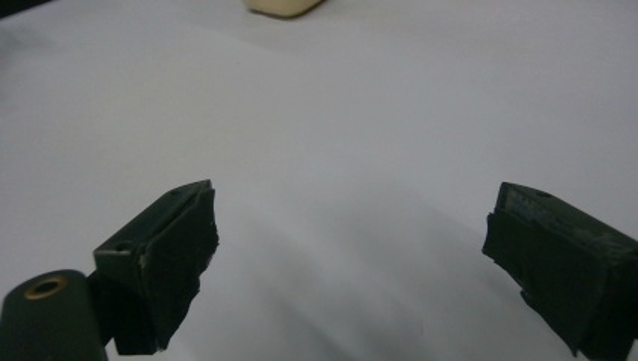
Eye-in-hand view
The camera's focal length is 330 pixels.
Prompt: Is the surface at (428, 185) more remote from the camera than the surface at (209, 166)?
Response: Nope.

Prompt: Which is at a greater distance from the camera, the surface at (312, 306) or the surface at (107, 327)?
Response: The surface at (312, 306) is more distant.

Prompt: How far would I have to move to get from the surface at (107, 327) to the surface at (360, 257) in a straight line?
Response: It comes to 0.104 metres.

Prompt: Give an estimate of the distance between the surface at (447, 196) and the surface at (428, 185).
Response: 0.011 metres or so.

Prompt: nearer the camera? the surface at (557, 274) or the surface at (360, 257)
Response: The surface at (557, 274) is nearer.

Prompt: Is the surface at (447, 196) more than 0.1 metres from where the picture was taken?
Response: Yep.

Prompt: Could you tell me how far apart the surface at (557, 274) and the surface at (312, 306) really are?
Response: About 0.093 metres, straight-line.

